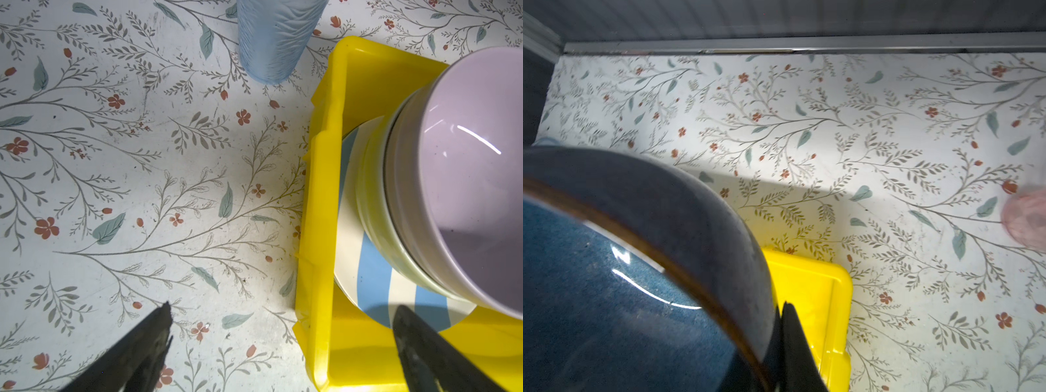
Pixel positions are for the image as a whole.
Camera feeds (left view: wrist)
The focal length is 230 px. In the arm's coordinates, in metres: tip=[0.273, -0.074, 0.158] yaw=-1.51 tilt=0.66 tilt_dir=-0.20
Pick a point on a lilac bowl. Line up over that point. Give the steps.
Lilac bowl: at (499, 169)
Going straight down, the gripper lands at: (249, 267)
Offset right in the picture ≈ 0.185 m
Offset up in the picture ≈ 0.078 m
Picture right, in the arm's axes = (cos(yaw), sin(yaw)) = (cos(-1.51), sin(-1.51)) = (0.061, -0.998)
Picture up, in the arm's axes = (-sin(yaw), cos(yaw)) = (0.998, 0.061)
Move = offset right × picture right + offset up × picture up = 0.185 × (0.061, -0.998) + 0.078 × (0.998, 0.061) = (0.089, -0.180) m
New position = tip + move = (0.273, -0.074) + (0.089, -0.180) = (0.362, -0.254) m
Length of the move = √(0.089² + (-0.180)²) = 0.201 m
Lined up before moving (within 0.02 m)? 0.201 ≥ 0.02, so no
